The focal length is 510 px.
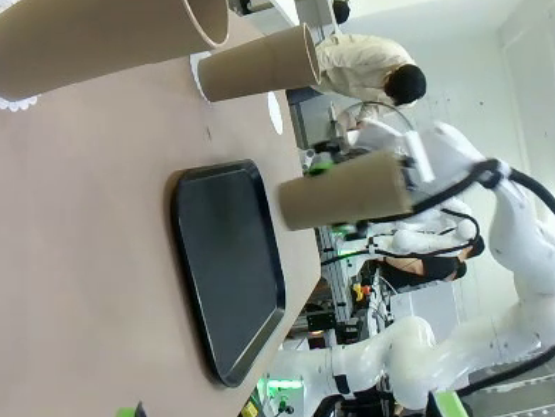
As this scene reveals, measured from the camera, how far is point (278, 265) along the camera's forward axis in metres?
0.91

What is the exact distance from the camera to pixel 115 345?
1.337 ft

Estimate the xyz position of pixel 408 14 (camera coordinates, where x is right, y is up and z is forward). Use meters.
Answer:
(1.034, 1.566, 3.851)

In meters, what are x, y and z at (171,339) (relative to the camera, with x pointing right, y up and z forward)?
(-0.109, -0.133, 0.505)

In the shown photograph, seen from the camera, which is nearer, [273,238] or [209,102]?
[209,102]

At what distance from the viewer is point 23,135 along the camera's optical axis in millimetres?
336

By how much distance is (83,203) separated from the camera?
399 mm

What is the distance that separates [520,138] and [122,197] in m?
4.70

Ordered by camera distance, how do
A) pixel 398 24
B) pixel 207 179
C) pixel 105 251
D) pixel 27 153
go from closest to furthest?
pixel 27 153
pixel 105 251
pixel 207 179
pixel 398 24

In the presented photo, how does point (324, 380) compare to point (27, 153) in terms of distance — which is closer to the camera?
point (27, 153)

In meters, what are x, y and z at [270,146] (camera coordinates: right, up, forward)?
(-0.015, 0.126, 1.043)

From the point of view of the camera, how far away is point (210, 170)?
654 millimetres

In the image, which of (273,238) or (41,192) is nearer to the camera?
(41,192)

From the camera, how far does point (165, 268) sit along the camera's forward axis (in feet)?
1.71

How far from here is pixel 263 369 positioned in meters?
0.74

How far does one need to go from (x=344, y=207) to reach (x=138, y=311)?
30.1 cm

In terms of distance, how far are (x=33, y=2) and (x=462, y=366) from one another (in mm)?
981

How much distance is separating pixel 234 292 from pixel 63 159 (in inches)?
14.54

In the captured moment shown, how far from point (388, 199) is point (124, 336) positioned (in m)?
0.35

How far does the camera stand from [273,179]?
1.04 meters

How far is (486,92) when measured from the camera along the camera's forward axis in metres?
4.45

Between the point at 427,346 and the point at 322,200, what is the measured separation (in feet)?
1.72

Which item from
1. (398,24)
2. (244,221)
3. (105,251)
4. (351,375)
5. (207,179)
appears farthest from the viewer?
(398,24)
